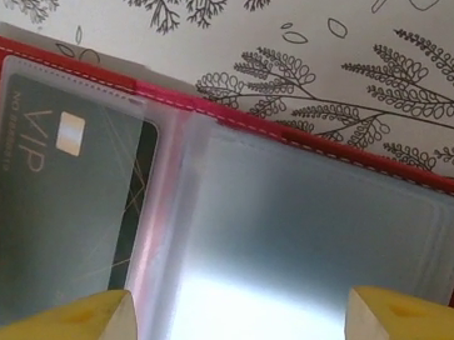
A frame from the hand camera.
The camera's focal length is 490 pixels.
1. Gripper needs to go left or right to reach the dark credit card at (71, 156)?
Left.
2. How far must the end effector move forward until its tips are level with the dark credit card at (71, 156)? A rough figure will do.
Roughly 5 centimeters.
